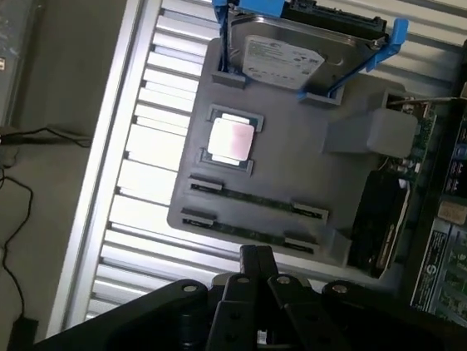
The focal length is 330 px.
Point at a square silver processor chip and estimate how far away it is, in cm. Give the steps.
Pixel: (230, 136)
Edge pixels: (209, 137), (250, 145)
Apparent size = sqrt((250 - 209)^2 + (145 - 137)^2) = 42 px
Actual size: about 4.2 cm
Depth = focal length * actual size / apparent size = 330 * 4.2 / 42 = 33.0 cm
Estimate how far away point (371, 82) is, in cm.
34.7
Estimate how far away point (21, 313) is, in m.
1.208
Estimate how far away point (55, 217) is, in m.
1.201
